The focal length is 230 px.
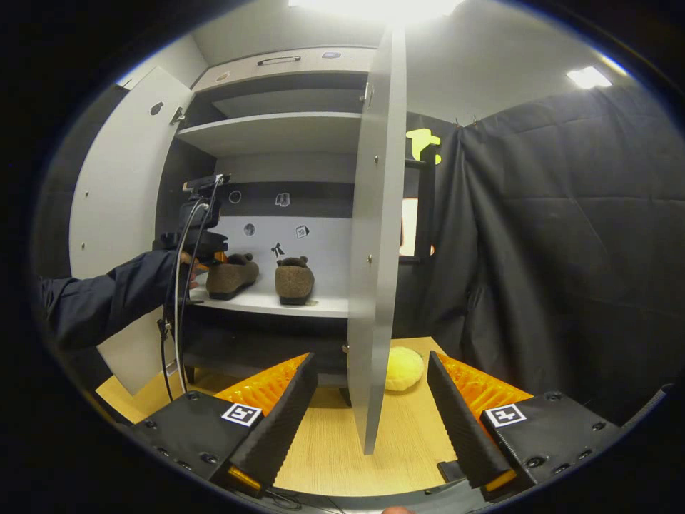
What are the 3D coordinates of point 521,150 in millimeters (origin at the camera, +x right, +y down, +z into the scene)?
(731, -530, 637)

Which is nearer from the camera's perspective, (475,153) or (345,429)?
(345,429)

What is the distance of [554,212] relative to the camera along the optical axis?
0.52 m

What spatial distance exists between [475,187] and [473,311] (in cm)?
69.0

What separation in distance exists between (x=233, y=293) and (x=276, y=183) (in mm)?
401

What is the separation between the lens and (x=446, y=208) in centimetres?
98.7

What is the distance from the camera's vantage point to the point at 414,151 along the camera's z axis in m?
1.00

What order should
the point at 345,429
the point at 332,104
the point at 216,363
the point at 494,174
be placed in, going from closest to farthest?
1. the point at 345,429
2. the point at 216,363
3. the point at 332,104
4. the point at 494,174

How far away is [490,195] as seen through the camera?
84.8 centimetres

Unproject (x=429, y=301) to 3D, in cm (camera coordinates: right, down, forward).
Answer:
(40.2, 23.6, 98.4)

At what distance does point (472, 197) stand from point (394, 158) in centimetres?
105.3

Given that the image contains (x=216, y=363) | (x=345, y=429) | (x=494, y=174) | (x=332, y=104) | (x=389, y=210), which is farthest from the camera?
(x=494, y=174)

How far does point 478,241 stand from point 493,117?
0.78m

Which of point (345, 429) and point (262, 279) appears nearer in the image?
point (345, 429)

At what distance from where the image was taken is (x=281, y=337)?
61.2cm

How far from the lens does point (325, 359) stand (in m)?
0.51

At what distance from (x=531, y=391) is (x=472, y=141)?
1386 millimetres

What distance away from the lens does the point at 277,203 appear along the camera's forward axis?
0.67 meters

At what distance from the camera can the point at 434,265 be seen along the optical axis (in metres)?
0.98

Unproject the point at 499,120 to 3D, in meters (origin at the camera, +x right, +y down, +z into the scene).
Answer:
(0.742, -0.794, 0.733)

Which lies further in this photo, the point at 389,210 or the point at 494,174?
the point at 494,174

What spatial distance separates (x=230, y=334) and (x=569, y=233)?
1.14 meters

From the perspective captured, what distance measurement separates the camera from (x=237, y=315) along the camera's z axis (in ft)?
2.29
